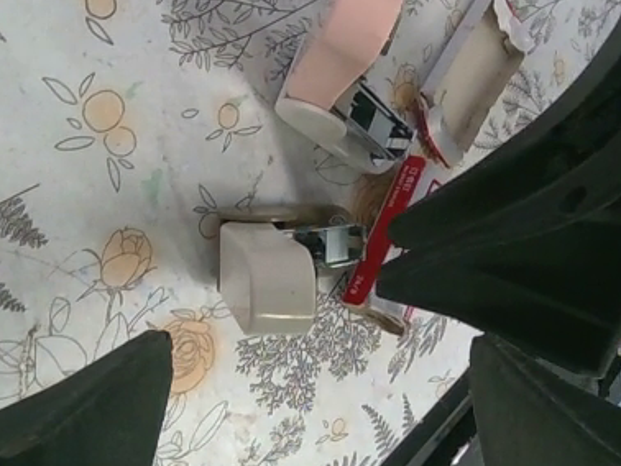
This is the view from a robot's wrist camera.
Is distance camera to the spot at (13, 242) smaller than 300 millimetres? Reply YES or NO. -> YES.
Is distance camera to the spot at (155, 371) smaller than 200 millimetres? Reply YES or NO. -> YES.
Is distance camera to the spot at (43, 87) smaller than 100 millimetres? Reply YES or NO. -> NO.
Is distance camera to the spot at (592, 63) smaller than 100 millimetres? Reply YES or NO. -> NO.
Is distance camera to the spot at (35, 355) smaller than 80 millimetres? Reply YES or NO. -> NO.
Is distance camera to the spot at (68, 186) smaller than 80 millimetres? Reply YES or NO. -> NO.
